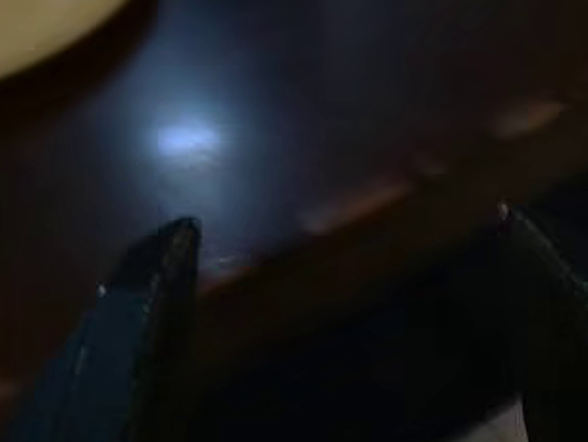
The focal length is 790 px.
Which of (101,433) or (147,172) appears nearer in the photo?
(101,433)

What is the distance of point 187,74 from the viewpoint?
317 mm

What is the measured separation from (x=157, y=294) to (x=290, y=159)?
0.191 m

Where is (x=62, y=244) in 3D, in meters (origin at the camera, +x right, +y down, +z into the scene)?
(-0.075, 0.007, 0.256)

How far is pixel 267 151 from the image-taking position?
279mm

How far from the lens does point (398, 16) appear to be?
33.2cm

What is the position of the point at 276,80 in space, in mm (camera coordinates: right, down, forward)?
(-7, -56, 308)

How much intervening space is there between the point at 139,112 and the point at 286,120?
0.059m

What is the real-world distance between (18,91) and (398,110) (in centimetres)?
15.6

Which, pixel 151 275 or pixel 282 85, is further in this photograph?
pixel 282 85

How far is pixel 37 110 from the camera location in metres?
0.310

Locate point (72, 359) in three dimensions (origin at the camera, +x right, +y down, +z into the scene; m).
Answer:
(-0.022, 0.013, 0.079)

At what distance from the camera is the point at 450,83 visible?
0.969 ft

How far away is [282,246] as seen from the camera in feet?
0.827

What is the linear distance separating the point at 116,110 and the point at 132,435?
9.72 inches

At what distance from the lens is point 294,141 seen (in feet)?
0.921

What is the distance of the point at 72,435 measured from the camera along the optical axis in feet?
0.234

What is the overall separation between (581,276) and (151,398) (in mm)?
47

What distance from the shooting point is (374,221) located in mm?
265
